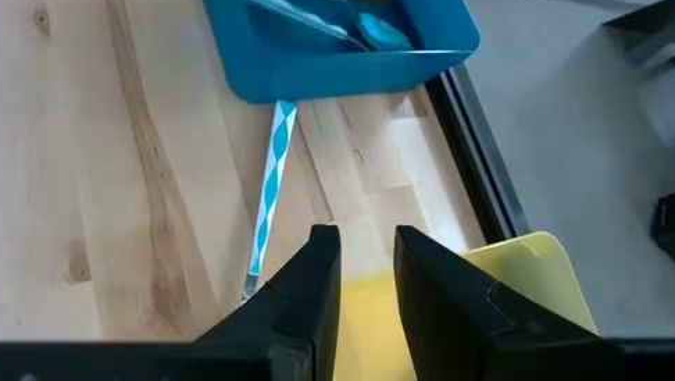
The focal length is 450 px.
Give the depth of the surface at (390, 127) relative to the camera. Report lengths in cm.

35.1

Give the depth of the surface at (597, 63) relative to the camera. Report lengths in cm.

228.7

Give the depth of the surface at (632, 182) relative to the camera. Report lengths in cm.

205.2

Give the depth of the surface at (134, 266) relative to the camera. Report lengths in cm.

23.6

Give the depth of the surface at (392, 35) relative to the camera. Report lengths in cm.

36.4

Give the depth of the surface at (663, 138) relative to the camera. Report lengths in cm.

233.4

